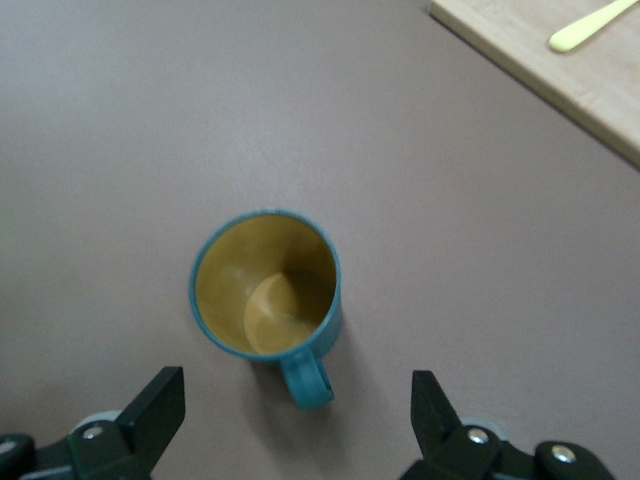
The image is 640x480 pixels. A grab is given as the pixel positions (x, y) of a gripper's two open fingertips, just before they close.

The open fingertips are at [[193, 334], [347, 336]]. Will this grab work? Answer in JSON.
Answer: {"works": true}

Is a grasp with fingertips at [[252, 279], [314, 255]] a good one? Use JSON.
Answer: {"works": false, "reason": "too_narrow"}

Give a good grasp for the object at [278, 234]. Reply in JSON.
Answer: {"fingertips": [[194, 325], [348, 333]]}

